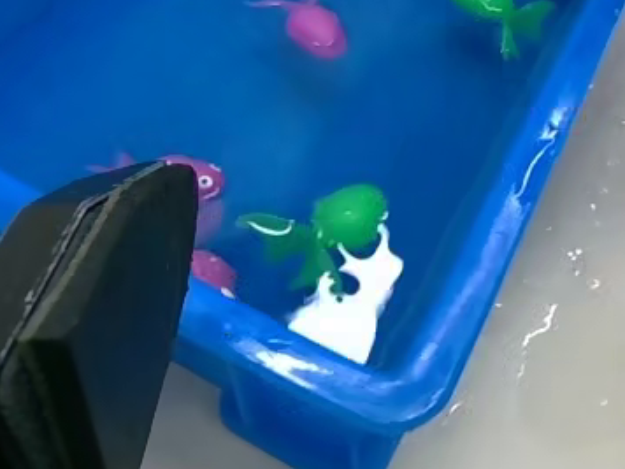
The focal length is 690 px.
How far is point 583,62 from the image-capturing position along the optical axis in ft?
0.553

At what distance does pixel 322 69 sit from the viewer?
23.0 cm

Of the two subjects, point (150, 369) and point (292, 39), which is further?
point (292, 39)

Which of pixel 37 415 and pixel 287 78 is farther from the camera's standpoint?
pixel 287 78

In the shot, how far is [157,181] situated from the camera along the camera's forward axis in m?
0.084

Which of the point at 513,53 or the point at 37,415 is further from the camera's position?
the point at 513,53

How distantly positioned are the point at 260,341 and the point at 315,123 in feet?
0.354

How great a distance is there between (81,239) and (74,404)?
0.016m

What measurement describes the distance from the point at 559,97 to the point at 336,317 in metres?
0.084

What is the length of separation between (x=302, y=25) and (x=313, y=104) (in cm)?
2.8

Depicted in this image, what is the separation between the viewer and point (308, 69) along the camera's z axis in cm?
23.0

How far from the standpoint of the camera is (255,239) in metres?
0.198

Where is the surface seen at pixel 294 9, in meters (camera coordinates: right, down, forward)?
(-0.006, -0.077, 0.234)

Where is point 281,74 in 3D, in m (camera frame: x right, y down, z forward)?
(-0.010, -0.053, 0.228)

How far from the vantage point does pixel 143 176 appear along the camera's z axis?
3.26 inches

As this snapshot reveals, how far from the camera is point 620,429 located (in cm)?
20.0

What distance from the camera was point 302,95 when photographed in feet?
0.740

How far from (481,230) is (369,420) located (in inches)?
1.90

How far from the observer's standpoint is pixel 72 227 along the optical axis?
0.071 metres

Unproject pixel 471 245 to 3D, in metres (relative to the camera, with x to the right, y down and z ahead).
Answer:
(0.034, 0.002, 0.144)

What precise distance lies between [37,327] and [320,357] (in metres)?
0.073
